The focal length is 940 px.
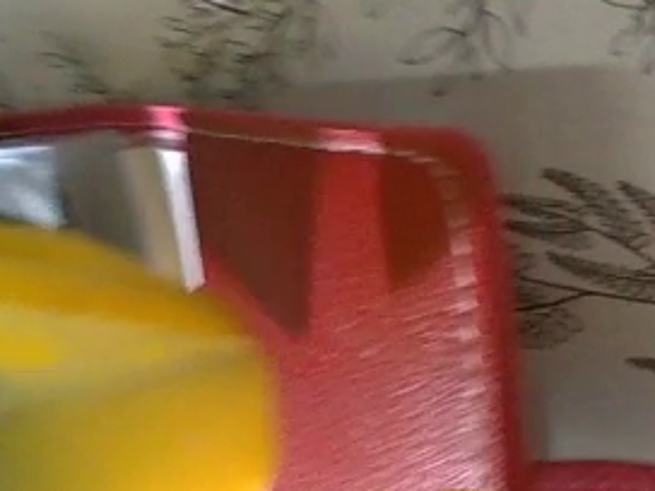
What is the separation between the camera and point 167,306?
0.373 feet

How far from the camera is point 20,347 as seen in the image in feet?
0.286

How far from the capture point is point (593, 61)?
0.347ft

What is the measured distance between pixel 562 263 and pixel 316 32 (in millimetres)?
44

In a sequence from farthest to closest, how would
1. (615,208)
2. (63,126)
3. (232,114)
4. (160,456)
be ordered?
1. (63,126)
2. (232,114)
3. (615,208)
4. (160,456)

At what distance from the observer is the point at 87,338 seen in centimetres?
9.4

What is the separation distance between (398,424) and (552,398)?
0.069 ft

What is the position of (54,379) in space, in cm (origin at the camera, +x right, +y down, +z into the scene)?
(-2.3, 1.1, 8.2)

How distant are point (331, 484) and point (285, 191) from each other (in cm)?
4.1

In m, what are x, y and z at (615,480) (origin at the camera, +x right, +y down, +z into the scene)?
(0.037, 0.030, 0.121)

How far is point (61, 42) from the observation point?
0.149 m

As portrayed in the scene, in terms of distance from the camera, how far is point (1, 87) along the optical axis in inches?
6.33

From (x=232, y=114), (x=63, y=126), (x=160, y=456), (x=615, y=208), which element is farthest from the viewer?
(x=63, y=126)

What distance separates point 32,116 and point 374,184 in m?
0.069

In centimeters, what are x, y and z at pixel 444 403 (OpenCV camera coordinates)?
(1.5, 2.0, 11.9)

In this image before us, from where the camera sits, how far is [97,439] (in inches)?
3.26

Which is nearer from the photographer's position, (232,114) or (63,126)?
(232,114)

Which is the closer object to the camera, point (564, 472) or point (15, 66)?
point (564, 472)

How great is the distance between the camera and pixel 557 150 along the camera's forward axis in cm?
11.2

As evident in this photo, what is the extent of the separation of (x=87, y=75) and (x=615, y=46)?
8.4cm

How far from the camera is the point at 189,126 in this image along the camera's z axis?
13.6 centimetres

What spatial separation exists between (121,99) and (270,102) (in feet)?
0.092
